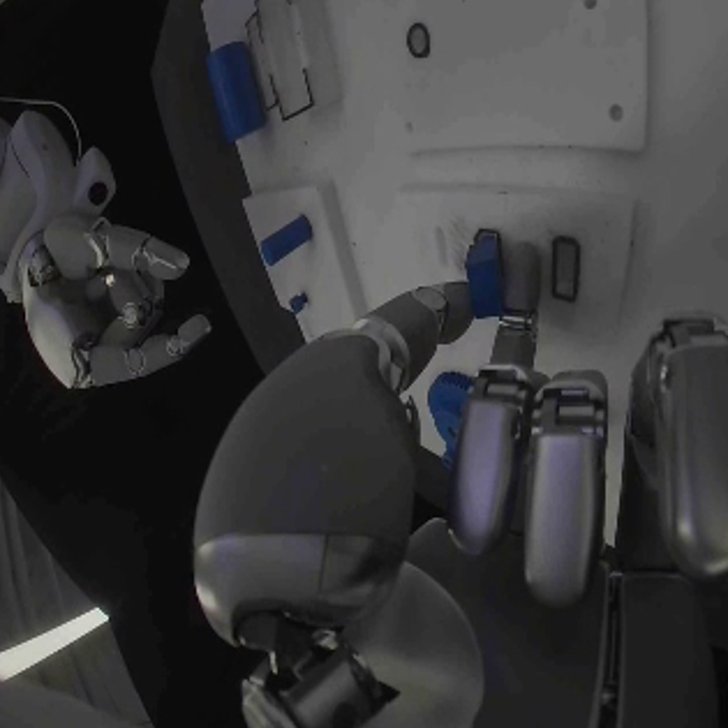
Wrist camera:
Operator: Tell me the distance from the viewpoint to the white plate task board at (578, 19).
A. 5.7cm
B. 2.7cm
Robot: A
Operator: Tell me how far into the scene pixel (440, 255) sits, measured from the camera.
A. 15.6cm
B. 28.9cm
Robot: A
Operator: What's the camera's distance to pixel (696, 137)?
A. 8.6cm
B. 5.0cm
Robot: B
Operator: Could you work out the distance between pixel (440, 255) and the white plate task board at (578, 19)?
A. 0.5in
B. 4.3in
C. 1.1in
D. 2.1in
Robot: B
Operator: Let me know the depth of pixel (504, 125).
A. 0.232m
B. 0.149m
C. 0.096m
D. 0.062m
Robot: C
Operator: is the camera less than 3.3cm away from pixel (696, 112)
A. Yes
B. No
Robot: B
